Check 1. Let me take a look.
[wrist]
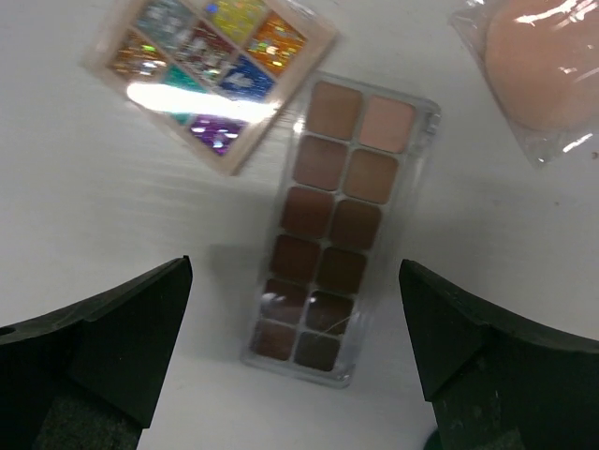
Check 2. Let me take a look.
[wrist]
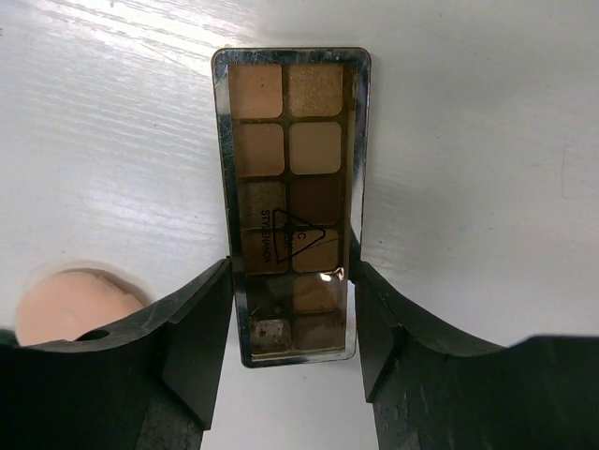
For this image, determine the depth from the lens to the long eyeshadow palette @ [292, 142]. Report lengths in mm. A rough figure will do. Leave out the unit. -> 135
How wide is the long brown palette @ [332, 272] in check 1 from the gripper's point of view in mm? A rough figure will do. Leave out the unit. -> 54
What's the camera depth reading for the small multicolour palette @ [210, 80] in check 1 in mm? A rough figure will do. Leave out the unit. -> 147
